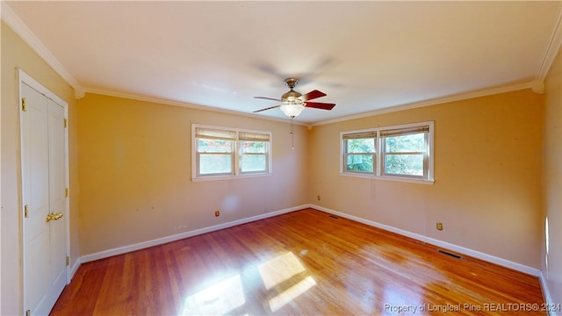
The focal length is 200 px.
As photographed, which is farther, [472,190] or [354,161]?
[354,161]

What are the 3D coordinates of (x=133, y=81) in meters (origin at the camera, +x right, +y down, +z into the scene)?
(-1.87, -0.98, 2.53)

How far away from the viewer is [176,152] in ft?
11.7

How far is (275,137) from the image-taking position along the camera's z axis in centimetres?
495

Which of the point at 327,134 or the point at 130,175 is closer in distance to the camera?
the point at 130,175

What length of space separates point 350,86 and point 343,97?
1.76 feet

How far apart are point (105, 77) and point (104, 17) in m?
1.42

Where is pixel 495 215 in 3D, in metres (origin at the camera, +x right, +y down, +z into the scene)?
(3.05, 0.82, 2.82)

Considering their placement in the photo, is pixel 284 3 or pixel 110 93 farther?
pixel 110 93

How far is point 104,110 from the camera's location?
2912 mm

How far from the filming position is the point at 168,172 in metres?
3.46

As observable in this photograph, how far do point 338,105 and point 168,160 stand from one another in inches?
128

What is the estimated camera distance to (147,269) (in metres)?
2.66

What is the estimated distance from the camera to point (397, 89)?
2.86 metres

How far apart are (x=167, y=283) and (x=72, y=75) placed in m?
2.72

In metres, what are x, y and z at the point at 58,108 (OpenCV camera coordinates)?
(-2.43, -0.54, 2.17)

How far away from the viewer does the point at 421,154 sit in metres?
3.60

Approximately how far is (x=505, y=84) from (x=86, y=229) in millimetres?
6086

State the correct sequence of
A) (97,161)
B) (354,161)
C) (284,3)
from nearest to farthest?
(284,3) < (97,161) < (354,161)

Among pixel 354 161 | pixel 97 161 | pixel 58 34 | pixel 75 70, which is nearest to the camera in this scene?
pixel 58 34

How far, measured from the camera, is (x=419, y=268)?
8.82ft

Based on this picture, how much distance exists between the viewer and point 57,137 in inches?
84.7

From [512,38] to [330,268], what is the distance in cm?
295
